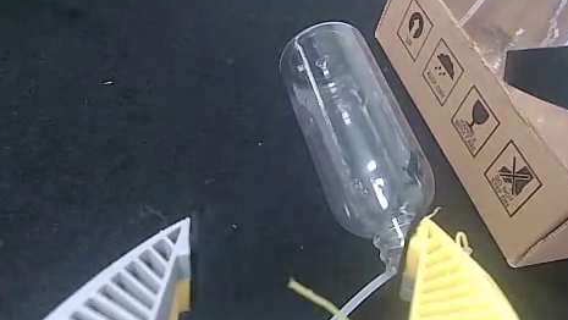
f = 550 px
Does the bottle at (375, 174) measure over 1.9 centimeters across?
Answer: Yes.
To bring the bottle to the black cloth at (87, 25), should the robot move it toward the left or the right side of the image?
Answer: Left.
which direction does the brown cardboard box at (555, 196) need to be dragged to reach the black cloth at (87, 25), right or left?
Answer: Left.
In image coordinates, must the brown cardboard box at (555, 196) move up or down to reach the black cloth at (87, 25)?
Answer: Up.
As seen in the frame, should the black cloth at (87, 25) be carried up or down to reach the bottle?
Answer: Down.
